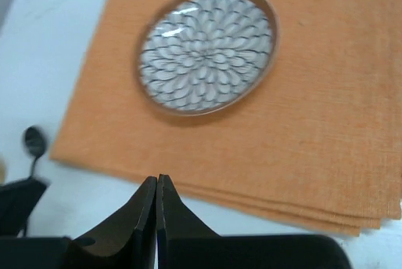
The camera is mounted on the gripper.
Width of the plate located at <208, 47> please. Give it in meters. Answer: 0.196 m
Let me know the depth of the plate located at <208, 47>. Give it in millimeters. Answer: 440 mm
